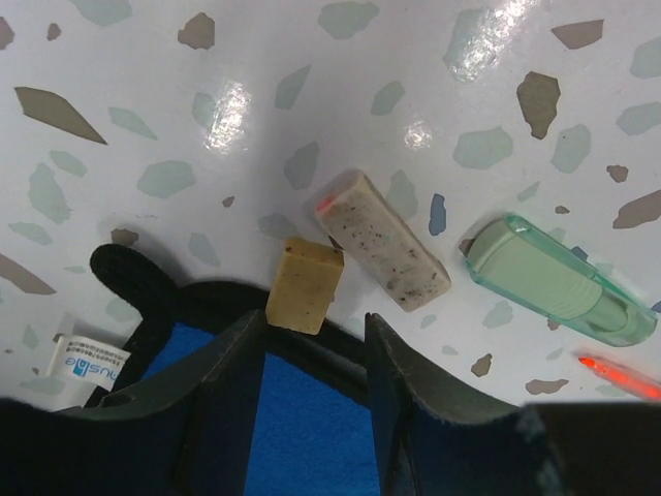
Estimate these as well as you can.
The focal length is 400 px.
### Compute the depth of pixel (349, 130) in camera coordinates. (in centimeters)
12.6 cm

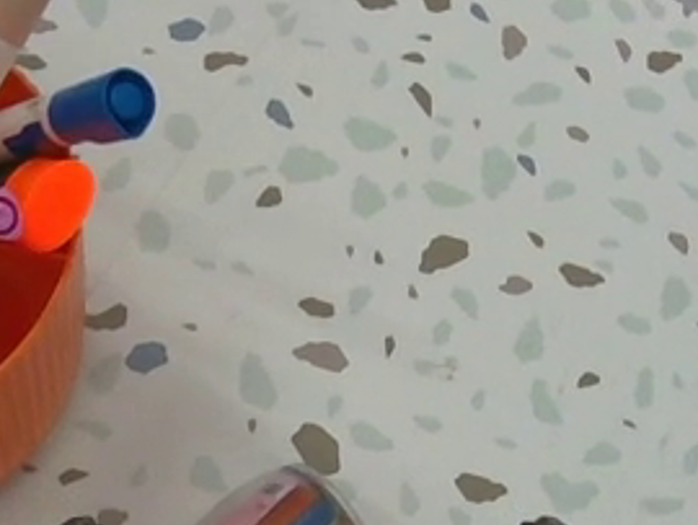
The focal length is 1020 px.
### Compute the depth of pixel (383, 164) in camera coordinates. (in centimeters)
43.9 cm

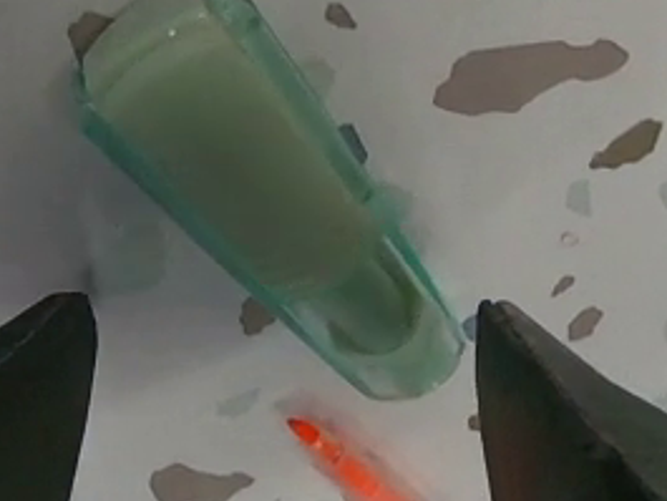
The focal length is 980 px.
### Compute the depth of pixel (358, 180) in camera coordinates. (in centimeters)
14.5 cm

